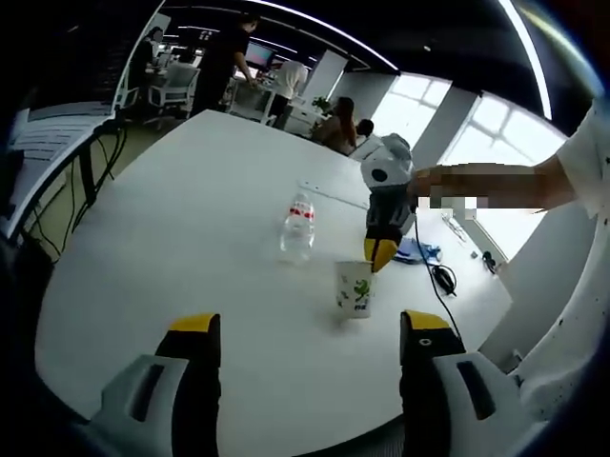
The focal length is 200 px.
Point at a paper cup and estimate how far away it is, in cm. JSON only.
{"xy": [355, 288], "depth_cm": 26.1}
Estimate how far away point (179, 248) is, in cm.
24.6
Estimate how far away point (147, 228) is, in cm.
23.5
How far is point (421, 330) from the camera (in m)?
0.086
